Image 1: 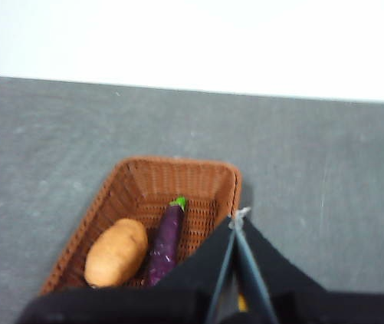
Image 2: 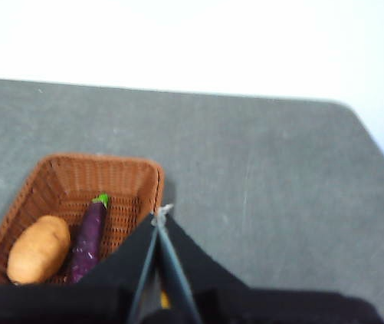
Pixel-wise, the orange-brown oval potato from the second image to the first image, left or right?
right
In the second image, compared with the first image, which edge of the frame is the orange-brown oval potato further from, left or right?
right
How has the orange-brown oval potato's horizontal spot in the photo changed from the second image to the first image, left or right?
right
